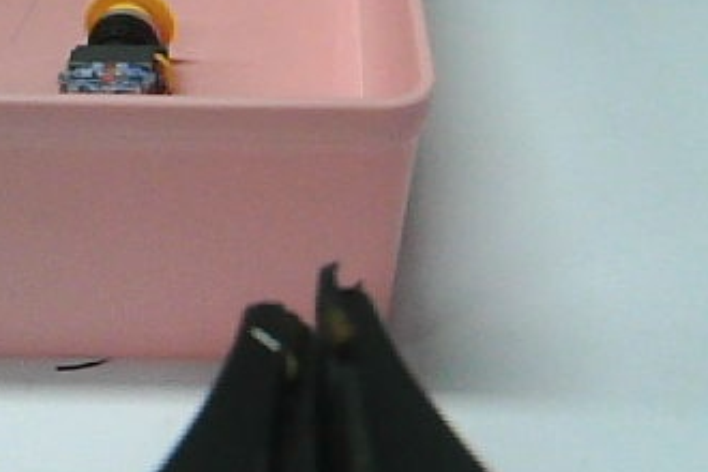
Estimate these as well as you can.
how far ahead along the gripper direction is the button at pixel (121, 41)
31.4 cm
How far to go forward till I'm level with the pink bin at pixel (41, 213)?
16.4 cm
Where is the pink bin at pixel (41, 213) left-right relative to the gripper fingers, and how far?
left 7.3 cm
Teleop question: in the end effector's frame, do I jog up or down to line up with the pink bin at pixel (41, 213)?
down
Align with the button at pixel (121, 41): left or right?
left
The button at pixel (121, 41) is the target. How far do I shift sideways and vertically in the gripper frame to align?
left 7.5 cm, then down 6.2 cm
